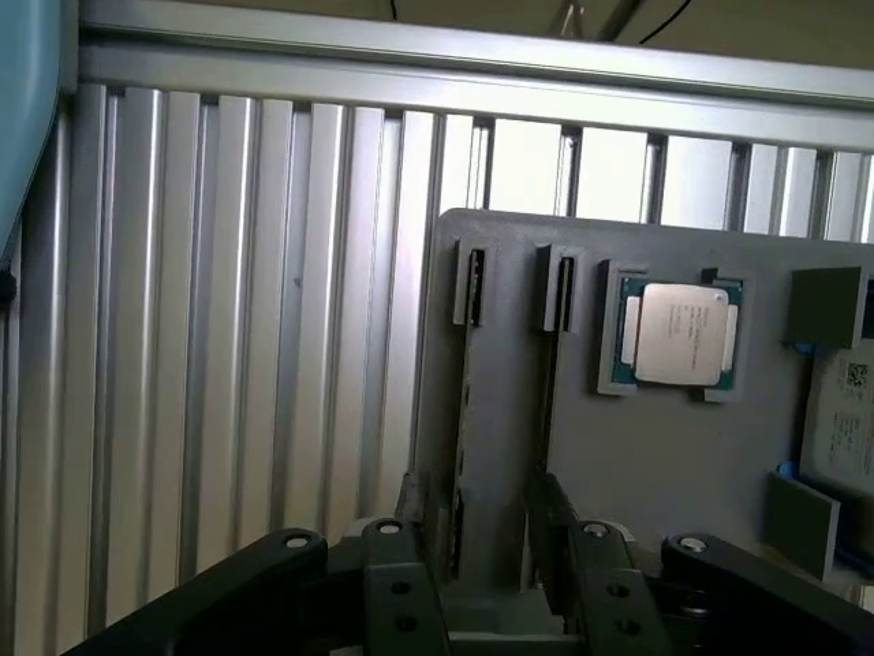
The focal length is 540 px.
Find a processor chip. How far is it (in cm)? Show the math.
Location: (684, 317)
Opposite edges: (679, 384), (684, 285)
Apparent span = √((684 - 679)² + (384 - 285)²) = 99 px
Real span ≈ 4.2 cm
Distance = focal length · real span / apparent span = 540 · 4.2 / 99 = 22.9 cm
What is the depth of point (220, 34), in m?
0.228
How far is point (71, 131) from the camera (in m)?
0.231
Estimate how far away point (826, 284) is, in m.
0.218
